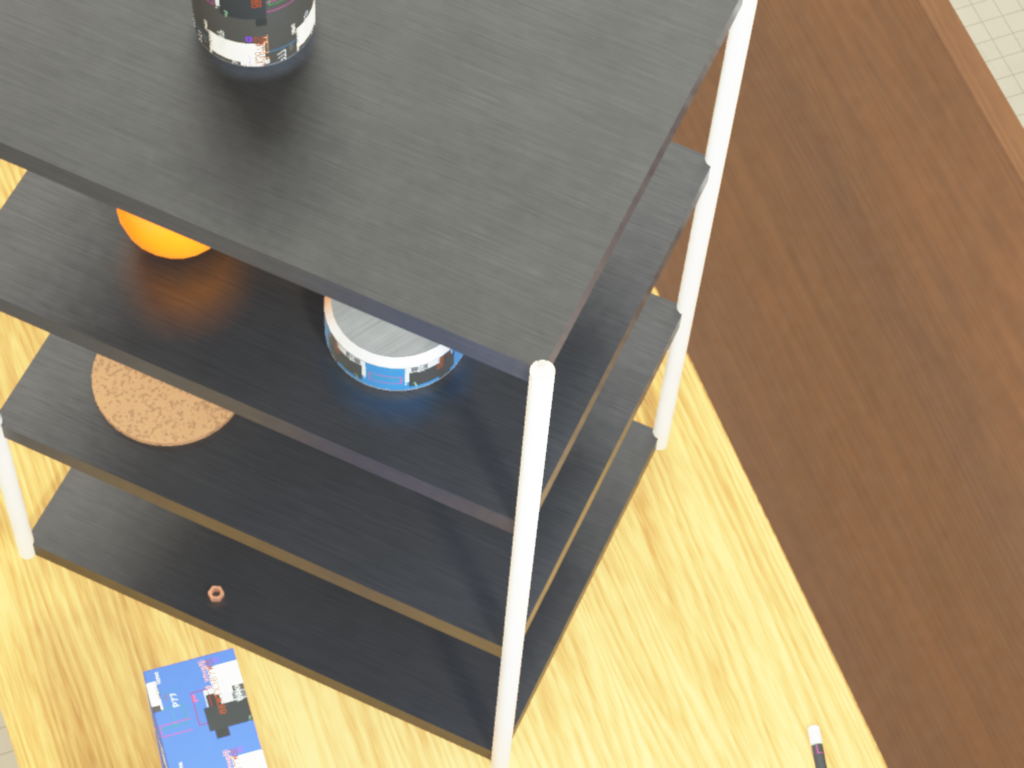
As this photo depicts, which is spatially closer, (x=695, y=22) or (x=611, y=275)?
(x=695, y=22)

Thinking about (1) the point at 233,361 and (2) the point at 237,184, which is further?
(1) the point at 233,361

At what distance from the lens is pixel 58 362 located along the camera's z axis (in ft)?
5.626

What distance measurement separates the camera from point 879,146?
6.335 ft

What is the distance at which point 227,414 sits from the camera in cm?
169.6

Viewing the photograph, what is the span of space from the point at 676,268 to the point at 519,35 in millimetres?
1105

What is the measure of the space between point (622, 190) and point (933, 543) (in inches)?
30.96

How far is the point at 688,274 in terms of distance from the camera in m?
1.711

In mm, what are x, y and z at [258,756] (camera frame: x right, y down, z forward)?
(-152, 223, 1551)

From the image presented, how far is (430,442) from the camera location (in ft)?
4.910

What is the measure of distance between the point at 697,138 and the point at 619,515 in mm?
563

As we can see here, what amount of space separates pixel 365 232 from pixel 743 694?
60.8 centimetres

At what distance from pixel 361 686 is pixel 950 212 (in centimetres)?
53.3

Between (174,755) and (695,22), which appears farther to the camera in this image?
(174,755)

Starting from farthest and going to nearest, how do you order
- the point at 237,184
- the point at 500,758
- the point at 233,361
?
the point at 500,758 > the point at 233,361 > the point at 237,184

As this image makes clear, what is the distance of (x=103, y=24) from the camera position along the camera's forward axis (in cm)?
141.5

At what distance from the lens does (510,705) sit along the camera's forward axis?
1.688 m

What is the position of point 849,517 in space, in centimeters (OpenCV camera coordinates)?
(29.3, 11.6, 225.0)

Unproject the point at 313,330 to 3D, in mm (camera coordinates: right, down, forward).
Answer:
(-117, -32, 1530)

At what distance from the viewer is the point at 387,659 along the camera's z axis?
1.812 m

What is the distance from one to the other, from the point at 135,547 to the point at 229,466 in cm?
19.5

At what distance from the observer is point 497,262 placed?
4.430 ft

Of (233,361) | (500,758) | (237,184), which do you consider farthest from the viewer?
(500,758)
